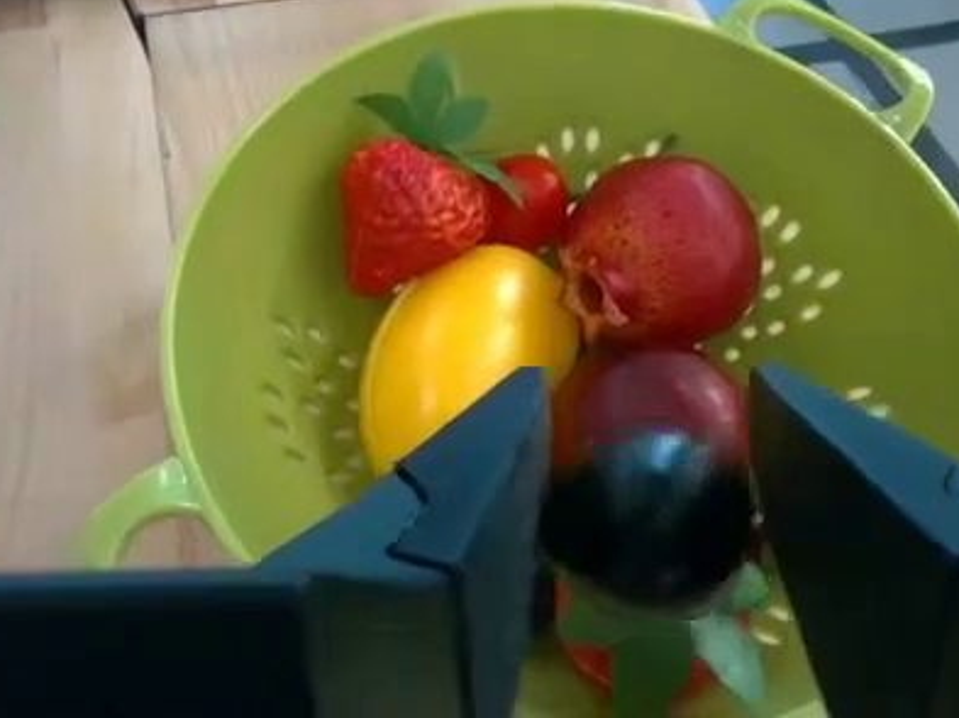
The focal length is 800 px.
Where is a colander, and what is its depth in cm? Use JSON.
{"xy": [611, 81], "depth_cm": 19.0}
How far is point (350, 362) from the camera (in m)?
0.17
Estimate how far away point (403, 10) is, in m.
0.28
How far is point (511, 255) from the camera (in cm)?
17.1
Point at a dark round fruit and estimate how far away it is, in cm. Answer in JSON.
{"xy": [645, 523], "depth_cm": 8.9}
